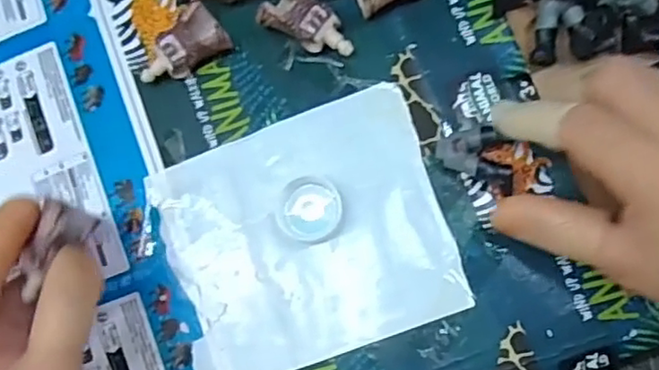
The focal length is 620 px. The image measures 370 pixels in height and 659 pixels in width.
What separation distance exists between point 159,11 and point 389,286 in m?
0.193

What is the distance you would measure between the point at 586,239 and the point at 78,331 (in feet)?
0.736

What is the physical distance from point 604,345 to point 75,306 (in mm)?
244

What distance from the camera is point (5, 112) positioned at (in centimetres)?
34.5

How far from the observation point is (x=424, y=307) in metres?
0.301

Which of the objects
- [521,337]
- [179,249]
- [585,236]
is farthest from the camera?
[179,249]

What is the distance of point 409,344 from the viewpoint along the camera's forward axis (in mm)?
297

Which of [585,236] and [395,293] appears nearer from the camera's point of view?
[585,236]

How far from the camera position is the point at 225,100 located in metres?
0.333

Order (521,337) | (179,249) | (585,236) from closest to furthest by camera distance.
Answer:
1. (585,236)
2. (521,337)
3. (179,249)

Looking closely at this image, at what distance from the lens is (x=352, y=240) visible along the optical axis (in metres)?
0.310

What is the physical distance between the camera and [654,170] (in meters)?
0.240

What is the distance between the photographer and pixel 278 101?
32.9 cm

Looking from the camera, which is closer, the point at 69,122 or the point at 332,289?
the point at 332,289

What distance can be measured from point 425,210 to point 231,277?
105mm

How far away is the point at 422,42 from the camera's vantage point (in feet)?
1.067

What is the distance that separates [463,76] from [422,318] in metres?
0.123

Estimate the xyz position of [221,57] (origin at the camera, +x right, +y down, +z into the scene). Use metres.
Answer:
(-0.058, -0.067, 0.336)

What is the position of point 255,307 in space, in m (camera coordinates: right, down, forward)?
(-0.037, 0.063, 0.312)

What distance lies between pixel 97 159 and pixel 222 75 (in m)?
0.082

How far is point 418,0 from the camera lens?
1.076 ft

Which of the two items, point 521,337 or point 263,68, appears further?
point 263,68

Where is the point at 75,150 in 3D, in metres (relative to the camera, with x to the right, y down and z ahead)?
(-0.137, -0.018, 0.337)
